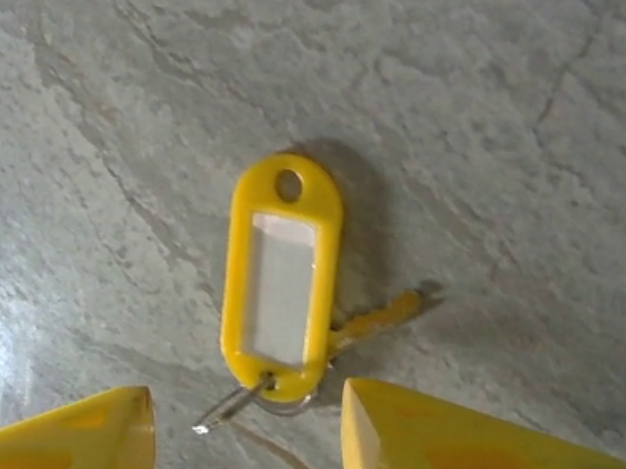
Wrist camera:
is the yellowish key blade at column 385, row 311 on the left of the claw? Return JSON.
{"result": false}
The yellowish key blade at column 385, row 311 stays where it is. Does the yellow tag at column 279, row 281 need to be moved left or right to reach it? Return JSON.
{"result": "right"}
